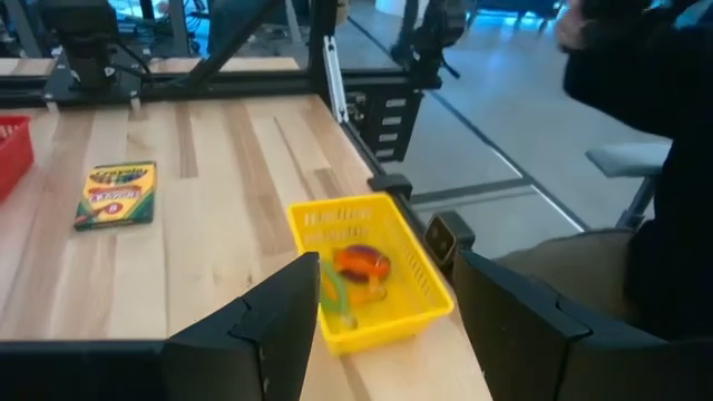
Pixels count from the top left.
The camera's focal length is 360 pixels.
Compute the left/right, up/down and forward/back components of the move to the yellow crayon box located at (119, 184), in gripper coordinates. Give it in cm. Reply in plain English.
The TCP reaches the yellow crayon box located at (119, 184) after a tool-frame translation of 29.3 cm left, 6.7 cm down and 30.7 cm forward.
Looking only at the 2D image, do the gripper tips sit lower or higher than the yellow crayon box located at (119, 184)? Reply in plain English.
In the 2D image, the gripper tips appear lower than the yellow crayon box located at (119, 184).
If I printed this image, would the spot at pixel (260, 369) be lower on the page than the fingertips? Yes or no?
Yes.
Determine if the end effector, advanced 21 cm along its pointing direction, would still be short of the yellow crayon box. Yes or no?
Yes
